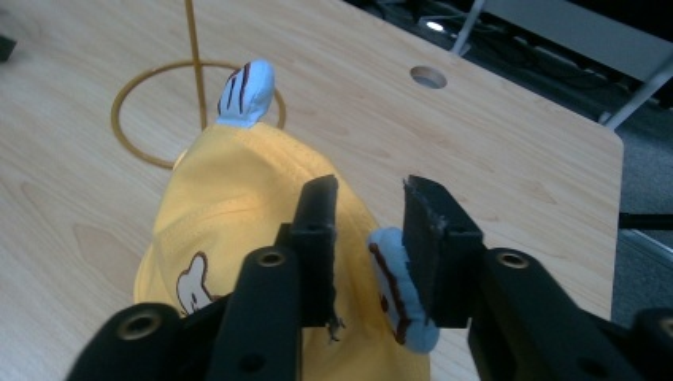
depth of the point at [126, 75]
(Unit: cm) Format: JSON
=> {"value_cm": 35.2}
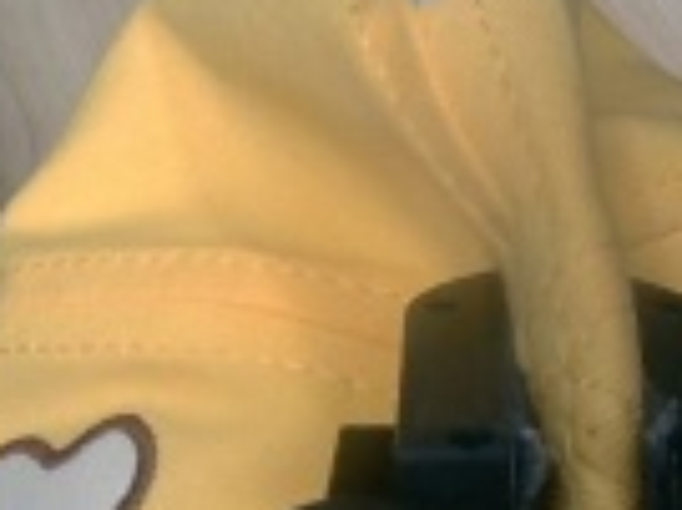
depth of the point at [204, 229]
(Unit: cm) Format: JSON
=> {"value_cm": 13.8}
